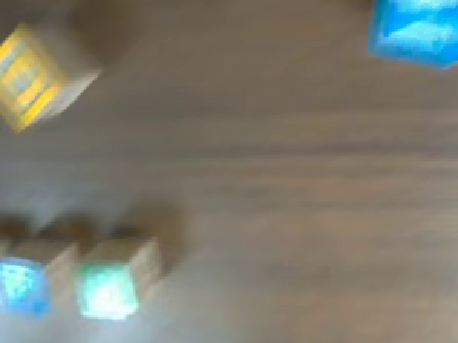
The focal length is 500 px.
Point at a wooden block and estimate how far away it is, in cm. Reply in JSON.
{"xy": [121, 267], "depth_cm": 26.1}
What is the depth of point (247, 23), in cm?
21.1
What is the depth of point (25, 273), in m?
0.275
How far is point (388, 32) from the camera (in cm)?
16.9
